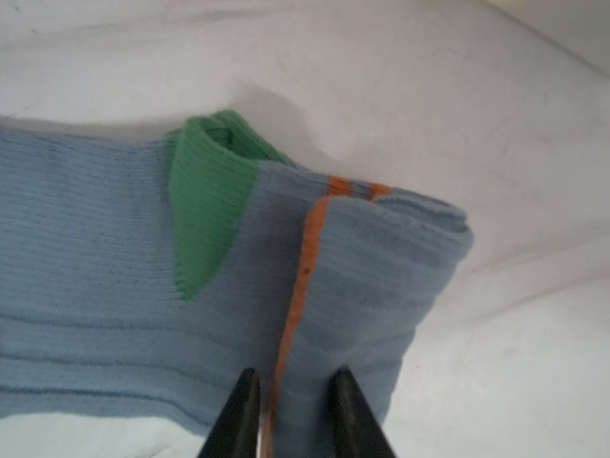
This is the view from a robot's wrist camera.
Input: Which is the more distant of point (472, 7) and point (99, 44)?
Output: Point (472, 7) is more distant.
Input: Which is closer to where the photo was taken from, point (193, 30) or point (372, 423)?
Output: It looks like point (372, 423) is nearer.
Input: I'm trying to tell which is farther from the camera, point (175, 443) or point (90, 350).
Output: It would be point (175, 443).
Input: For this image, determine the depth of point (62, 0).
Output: It's 8.6 cm away.
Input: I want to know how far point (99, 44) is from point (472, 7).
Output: It comes to 12.7 cm.
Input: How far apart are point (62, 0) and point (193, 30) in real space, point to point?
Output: About 3.6 cm apart.
